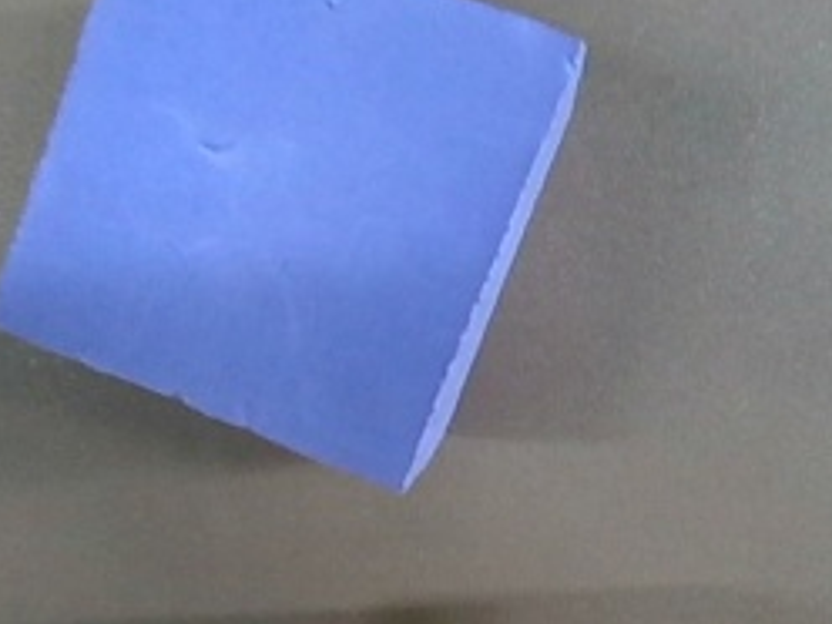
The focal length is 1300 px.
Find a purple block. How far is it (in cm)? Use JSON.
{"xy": [303, 142], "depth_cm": 16.0}
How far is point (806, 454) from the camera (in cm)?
22.1
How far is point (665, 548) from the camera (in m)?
0.225
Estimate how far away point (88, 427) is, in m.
0.227
